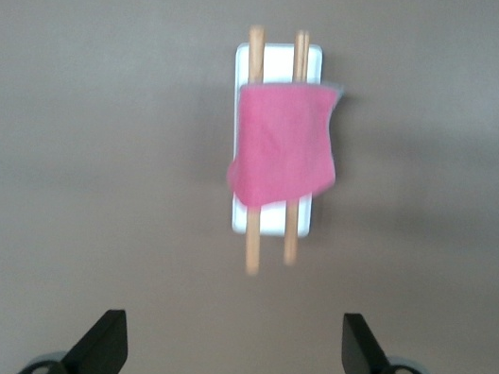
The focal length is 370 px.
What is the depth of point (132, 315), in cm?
56.7
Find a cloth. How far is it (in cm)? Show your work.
Position in the image: (282, 162)
Edge pixels: (279, 200), (286, 83)
Apparent size = sqrt((286 - 279)^2 + (200 - 83)^2) = 117 px
Real size ≈ 11.4 cm
Depth = focal length * real size / apparent size = 370 * 11.4 / 117 = 36.1 cm
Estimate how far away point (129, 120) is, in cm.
49.2
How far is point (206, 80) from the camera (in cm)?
47.0
